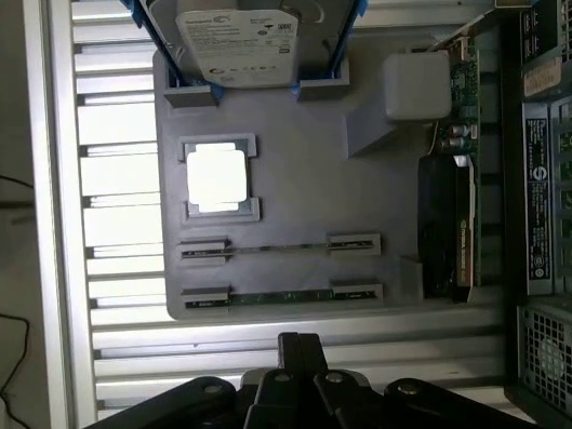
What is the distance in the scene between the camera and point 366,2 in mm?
198

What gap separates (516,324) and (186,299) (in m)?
0.249

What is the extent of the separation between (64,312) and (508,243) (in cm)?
34.9

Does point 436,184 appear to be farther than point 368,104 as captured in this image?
Yes

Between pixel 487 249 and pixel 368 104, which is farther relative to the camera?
pixel 487 249

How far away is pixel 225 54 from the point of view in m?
0.250

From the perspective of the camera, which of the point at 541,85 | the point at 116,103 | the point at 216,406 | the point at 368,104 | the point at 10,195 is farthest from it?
the point at 10,195

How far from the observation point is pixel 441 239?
0.891ft

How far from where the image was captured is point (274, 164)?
32.2 centimetres

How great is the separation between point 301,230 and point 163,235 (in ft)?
0.342

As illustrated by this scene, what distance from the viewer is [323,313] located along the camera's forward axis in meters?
0.333

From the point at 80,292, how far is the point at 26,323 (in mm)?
1014

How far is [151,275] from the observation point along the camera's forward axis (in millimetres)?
328

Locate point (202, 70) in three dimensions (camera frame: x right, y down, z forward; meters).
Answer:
(-0.054, -0.093, 0.273)

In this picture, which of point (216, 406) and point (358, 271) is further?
point (358, 271)

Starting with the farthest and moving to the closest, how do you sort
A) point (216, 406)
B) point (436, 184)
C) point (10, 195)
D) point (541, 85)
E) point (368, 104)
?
point (10, 195) > point (541, 85) > point (436, 184) > point (368, 104) > point (216, 406)

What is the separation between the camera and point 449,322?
1.111 feet

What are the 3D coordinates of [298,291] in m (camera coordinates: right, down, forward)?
(0.010, 0.058, 0.323)

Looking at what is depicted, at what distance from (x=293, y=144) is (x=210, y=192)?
0.073 metres

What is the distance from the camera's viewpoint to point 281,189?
0.322 metres

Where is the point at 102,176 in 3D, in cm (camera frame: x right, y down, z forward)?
(-14.3, -2.9, 32.4)

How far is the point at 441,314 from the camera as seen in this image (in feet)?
1.108

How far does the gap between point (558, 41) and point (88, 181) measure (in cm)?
34.3
